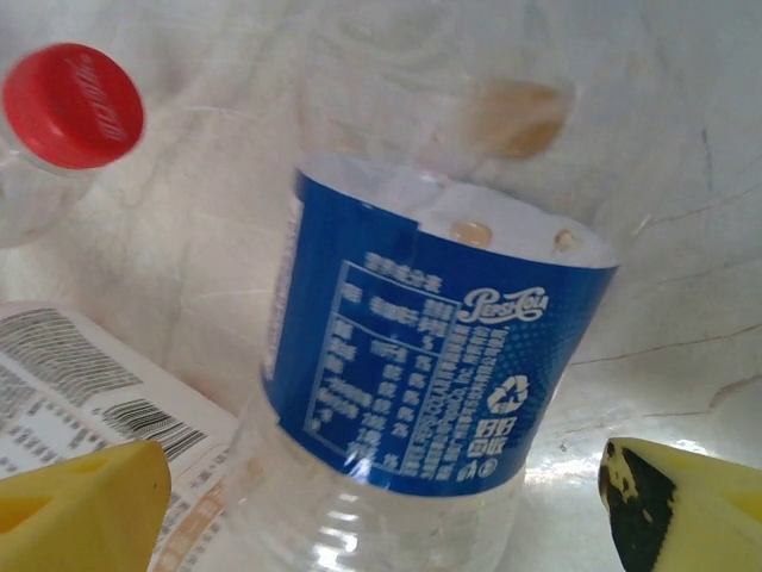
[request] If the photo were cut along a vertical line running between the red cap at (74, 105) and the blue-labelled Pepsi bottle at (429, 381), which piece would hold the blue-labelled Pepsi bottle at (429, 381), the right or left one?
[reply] Right
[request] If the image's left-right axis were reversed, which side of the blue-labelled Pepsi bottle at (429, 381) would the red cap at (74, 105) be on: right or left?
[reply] Right
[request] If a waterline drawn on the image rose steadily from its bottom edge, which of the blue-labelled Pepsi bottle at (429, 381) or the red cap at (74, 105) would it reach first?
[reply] The blue-labelled Pepsi bottle
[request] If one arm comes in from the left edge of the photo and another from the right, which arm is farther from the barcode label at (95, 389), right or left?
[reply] Right
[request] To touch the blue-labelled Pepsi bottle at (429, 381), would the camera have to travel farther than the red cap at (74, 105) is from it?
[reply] No
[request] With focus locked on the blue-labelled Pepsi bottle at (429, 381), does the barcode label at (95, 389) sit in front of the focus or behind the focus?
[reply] Behind the focus
